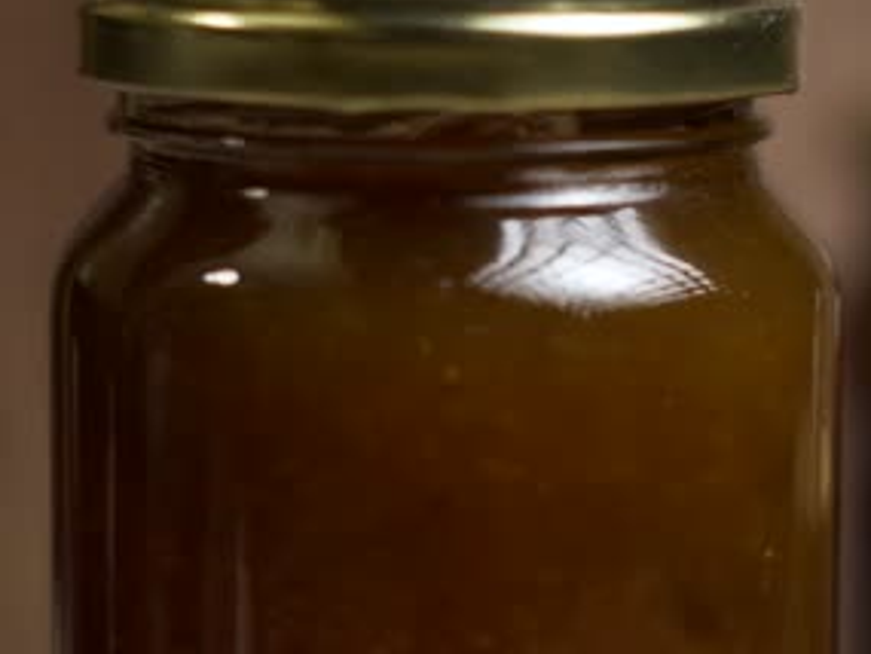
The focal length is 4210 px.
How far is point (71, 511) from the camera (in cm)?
41.1
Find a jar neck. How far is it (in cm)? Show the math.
Position in the image: (438, 142)
Edge pixels: (114, 123), (756, 142)
Span in the image = √((756 − 114)² + (142 − 123)²) = 642 px
True span ≈ 6.0 cm
Depth = focal length × true span ÷ span in the image = 4210 × 6.0 ÷ 642 = 39.3 cm
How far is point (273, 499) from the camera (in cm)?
38.5
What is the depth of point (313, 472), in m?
0.384
